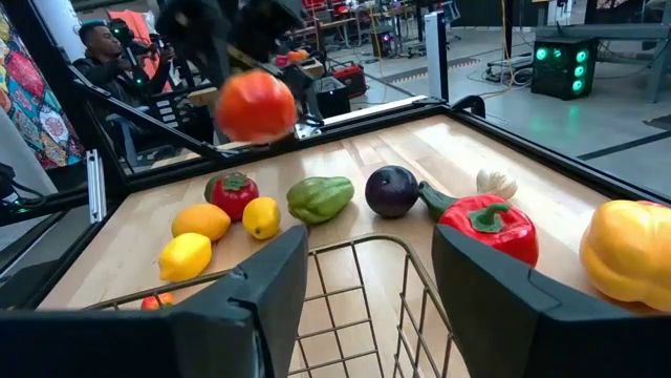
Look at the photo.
Looking at this wrist-camera photo, should the end effector go up or down to be pointed right at the yellow pepper near x=625, y=246? down
tool tip to the dark fruit near x=392, y=190, distance please about 32.1 cm
Fingertips to the garlic near x=495, y=182, what's the distance? about 35.7 cm
Which way, and how far, should the hand shift sideways to be centered on the yellow pepper near x=625, y=246? right: 20.4 cm
